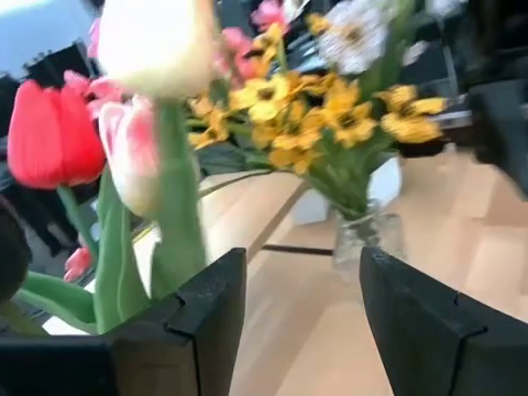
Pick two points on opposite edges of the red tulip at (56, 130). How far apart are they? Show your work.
Real span ≈ 4.0 cm
Edge pixels: (56, 88), (56, 186)
Span in the image = 186 − 88 = 98 px
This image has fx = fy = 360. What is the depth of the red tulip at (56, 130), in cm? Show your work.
Distance = focal length × real span / span in the image = 360 × 4.0 / 98 = 14.7 cm
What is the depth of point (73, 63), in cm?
377.1
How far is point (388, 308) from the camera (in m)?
0.083
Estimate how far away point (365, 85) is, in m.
0.224
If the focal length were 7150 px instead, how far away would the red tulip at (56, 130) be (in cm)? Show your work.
Distance = focal length × real span / span in the image = 7150 × 4.0 / 98 = 291.8 cm
